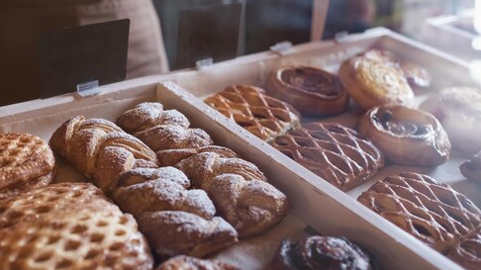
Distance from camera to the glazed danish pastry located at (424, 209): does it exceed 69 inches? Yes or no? no
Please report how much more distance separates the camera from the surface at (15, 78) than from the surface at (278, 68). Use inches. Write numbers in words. six inches
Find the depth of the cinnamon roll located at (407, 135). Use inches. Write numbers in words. thirty-three inches
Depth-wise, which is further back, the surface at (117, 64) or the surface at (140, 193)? the surface at (117, 64)
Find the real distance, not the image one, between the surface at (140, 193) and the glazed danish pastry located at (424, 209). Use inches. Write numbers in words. ten inches
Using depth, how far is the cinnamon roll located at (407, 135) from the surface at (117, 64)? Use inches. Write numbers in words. twelve inches
